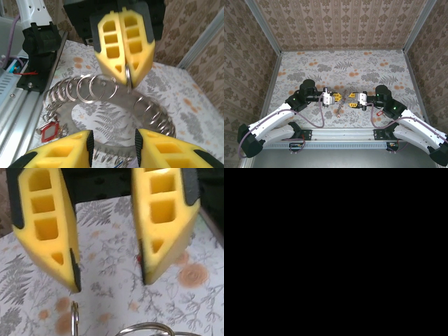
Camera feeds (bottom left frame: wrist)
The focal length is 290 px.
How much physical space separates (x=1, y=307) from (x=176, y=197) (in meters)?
0.499

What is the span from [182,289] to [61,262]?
302 millimetres

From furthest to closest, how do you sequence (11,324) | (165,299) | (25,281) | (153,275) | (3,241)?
(3,241) → (25,281) → (11,324) → (165,299) → (153,275)

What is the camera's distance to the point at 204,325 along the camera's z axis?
358 mm

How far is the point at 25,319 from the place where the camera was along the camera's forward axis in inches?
19.28

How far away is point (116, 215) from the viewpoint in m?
0.574

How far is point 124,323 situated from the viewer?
403 millimetres

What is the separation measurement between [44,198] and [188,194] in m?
0.064

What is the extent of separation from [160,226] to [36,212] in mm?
59

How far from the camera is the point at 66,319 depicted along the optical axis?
0.452 metres

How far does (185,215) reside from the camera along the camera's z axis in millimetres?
126

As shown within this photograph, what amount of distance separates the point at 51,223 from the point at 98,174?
0.193 feet

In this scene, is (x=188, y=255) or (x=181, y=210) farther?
(x=188, y=255)

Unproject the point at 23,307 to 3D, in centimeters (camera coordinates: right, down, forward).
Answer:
(-16.5, 10.3, 51.4)

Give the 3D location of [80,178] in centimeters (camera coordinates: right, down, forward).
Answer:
(-2.0, -4.5, 17.5)

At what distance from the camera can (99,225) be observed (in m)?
0.579

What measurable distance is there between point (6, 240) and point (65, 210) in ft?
2.062

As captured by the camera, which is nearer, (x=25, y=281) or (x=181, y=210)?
(x=181, y=210)

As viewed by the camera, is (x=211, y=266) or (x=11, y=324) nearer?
(x=211, y=266)

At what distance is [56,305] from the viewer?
18.99 inches

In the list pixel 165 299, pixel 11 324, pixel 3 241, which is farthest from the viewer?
pixel 3 241

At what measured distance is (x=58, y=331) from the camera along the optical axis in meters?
0.442

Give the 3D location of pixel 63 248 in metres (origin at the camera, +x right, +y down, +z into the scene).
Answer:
(-0.021, -0.001, 0.124)
